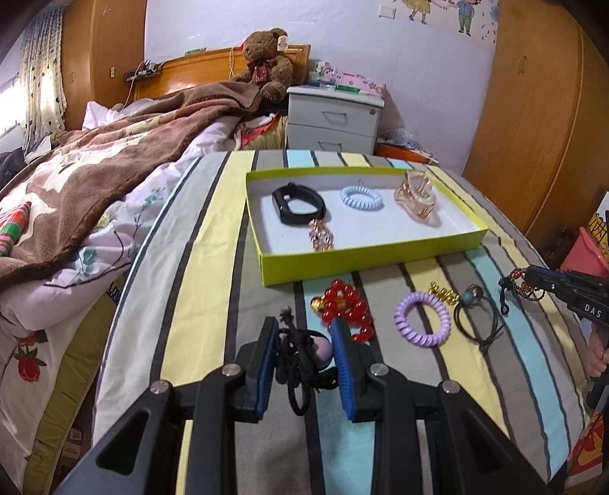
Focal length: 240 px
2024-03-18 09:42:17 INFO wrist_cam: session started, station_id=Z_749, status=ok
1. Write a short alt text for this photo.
A gripper works over a striped tabletop with hair ties, bracelets and a shallow box in a bedroom.
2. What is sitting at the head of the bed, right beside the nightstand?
It is a brown teddy bear with a dark red bow.
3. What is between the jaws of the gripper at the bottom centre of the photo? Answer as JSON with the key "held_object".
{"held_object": "black hair tie with a pale purple bead"}
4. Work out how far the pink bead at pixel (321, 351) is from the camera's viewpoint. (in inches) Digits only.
4.0
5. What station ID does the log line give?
Z_749
